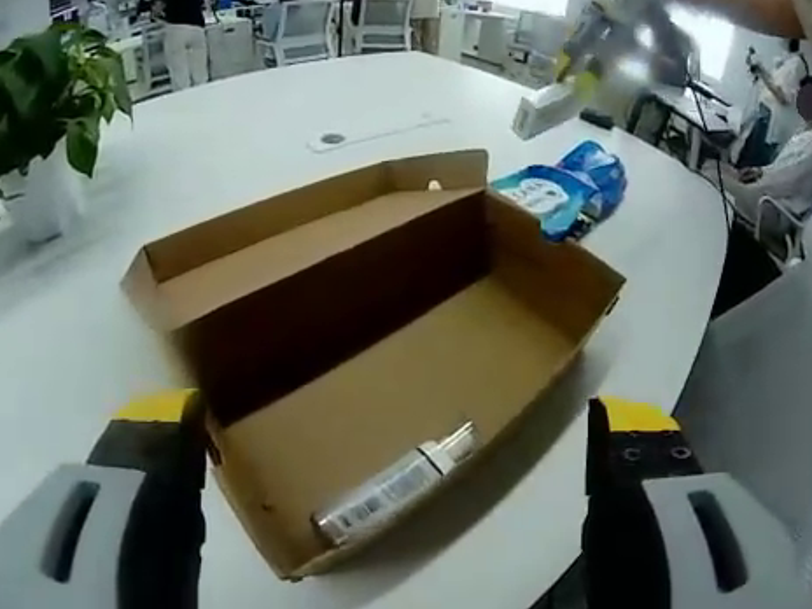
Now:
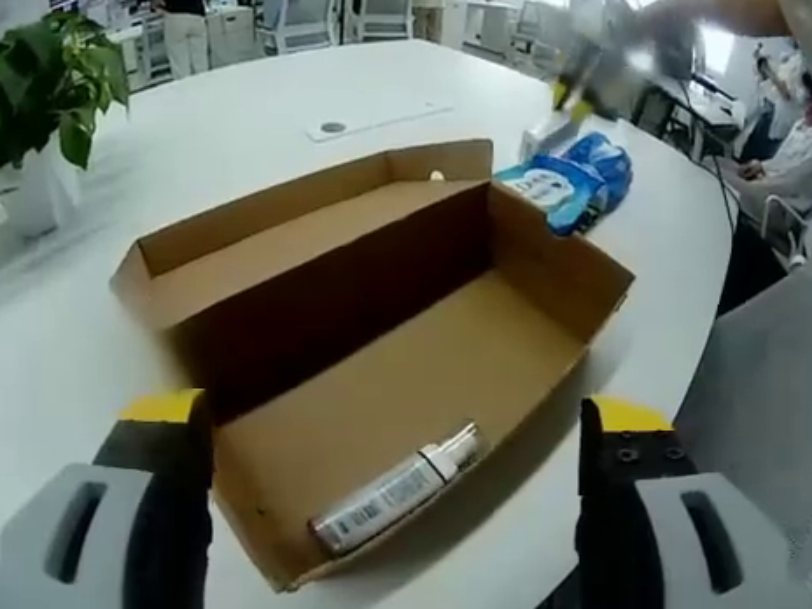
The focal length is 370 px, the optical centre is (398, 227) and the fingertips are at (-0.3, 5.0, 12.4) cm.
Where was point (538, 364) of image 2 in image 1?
[531, 365]
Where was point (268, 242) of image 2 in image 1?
[271, 249]
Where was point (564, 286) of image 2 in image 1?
[557, 290]
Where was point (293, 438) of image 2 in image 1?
[298, 437]
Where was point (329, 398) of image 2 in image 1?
[332, 398]
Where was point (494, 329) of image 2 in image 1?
[490, 332]
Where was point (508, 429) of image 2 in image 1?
[500, 428]
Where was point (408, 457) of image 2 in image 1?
[408, 454]
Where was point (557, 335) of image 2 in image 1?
[550, 337]
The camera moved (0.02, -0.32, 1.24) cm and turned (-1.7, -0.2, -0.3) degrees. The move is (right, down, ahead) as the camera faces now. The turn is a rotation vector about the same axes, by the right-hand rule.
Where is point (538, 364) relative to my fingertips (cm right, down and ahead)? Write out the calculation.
In image 1: (531, 365)
Lens distortion: too large to triangulate
Estimated depth: about 27.1 cm
Right of the camera: about 11.3 cm
Down from the camera: about 11.2 cm
Offset = (right, down, depth) - fingertips = (11.3, 11.2, 27.1) - (-0.3, 5.0, 12.4) = (11.6, 6.2, 14.7) cm
Between the fingers? no
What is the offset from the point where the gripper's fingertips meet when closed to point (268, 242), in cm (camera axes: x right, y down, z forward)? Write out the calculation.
In image 1: (271, 249)
Lens distortion: small
With the camera's turn undone = (271, 249) rotated by (1.7, 0.2, 0.3) degrees = (273, 237)
Disparity in x = 273 - 268 = 5 px, too small to triangulate
Estimated depth: about 30.3 cm
Right of the camera: about -11.2 cm
Down from the camera: about 1.3 cm
Offset = (right, down, depth) - fingertips = (-11.2, 1.3, 30.3) - (-0.3, 5.0, 12.4) = (-10.9, -3.7, 17.9) cm
Between the fingers? no
